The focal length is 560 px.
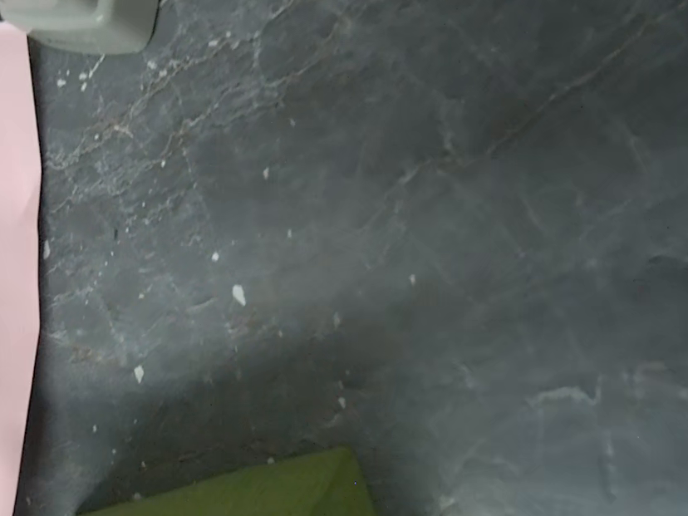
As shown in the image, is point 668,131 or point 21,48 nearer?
point 668,131

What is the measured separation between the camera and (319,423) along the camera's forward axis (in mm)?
184

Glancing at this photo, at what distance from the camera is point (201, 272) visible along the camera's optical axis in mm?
190

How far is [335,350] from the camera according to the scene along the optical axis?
7.16 inches

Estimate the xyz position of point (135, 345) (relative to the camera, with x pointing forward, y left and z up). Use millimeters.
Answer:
(197, 77, -30)

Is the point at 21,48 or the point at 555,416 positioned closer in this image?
the point at 555,416

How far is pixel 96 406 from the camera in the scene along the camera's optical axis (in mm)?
202

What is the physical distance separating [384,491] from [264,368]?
52mm

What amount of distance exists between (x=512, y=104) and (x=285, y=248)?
6.9 cm

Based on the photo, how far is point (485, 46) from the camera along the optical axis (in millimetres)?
172

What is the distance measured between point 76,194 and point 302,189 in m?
0.089

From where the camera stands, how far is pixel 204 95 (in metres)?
0.187

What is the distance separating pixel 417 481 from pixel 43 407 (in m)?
0.148

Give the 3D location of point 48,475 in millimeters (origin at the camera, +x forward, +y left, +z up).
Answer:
(209, 124, -87)

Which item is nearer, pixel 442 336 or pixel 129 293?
pixel 442 336

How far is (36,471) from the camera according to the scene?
21.0 centimetres

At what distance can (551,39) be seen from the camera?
0.554 ft

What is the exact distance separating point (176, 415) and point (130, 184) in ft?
0.267

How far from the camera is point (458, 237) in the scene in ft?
0.571

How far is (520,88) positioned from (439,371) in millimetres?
73

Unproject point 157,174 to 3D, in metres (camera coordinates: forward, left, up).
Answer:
(0.192, 0.065, 0.028)
